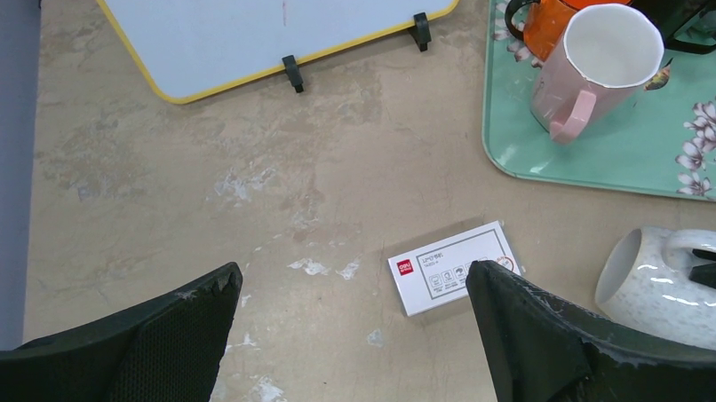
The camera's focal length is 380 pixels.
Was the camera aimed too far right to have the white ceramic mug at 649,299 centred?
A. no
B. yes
A.
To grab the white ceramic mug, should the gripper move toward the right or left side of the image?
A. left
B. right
B.
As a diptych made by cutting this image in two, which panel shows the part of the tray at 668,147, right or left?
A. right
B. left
A.
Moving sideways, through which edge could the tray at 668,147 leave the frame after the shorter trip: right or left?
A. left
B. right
B.
